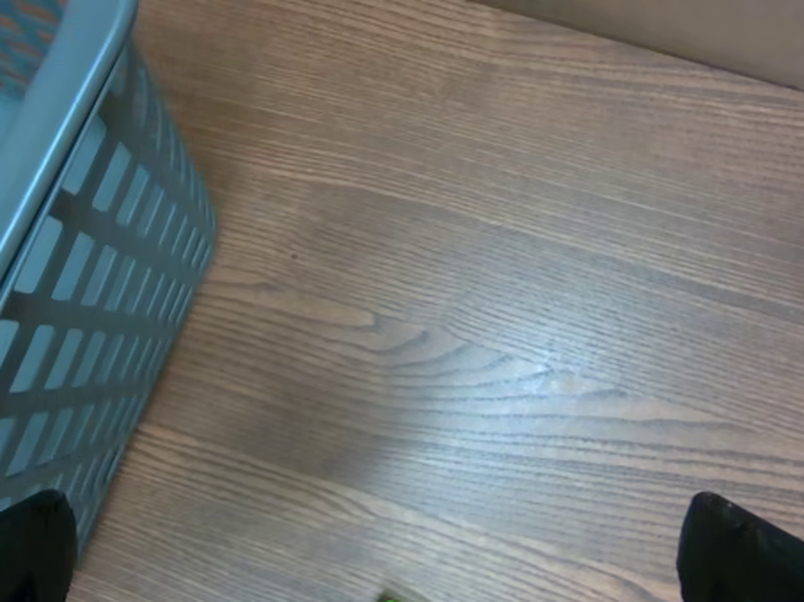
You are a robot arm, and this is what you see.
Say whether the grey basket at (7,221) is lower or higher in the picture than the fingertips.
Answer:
higher
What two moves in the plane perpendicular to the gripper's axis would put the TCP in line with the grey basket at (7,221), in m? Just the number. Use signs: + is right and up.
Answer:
[-0.094, 0.030]
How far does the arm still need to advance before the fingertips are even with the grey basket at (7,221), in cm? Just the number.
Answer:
7.6
